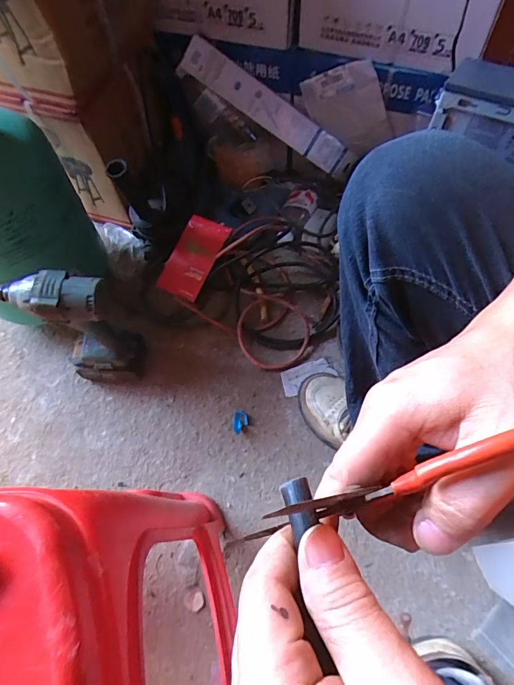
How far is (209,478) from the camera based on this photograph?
2.144 ft

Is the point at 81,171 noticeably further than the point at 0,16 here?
Yes

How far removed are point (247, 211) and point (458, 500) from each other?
770 mm

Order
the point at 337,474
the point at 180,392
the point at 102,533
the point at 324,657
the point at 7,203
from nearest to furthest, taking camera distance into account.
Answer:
the point at 324,657 → the point at 337,474 → the point at 102,533 → the point at 7,203 → the point at 180,392

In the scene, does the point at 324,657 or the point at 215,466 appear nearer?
the point at 324,657

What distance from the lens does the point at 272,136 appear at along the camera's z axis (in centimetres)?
84.2

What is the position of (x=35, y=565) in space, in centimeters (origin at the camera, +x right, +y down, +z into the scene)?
(-11.9, 11.9, 22.1)

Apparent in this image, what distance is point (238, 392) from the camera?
71.5 cm

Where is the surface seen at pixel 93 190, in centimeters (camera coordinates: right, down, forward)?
(-32.8, -30.6, 82.6)

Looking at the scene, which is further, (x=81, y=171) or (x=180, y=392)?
(x=81, y=171)

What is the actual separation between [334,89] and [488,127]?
396mm

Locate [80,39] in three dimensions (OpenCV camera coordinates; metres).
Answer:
(-0.259, -0.444, 0.603)

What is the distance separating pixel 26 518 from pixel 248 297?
0.590 m

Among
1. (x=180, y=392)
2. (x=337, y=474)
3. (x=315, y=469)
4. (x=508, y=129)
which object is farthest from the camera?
(x=180, y=392)

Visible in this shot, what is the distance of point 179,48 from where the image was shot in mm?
784

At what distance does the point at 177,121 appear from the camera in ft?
2.668

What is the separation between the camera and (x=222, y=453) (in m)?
0.668

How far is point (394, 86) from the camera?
0.729 meters

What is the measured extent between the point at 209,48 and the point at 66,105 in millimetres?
309

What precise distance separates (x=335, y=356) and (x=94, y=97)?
0.593m

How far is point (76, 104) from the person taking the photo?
65.3 cm

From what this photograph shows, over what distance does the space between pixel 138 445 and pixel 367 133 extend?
726 mm

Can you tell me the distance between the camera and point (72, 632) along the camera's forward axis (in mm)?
209
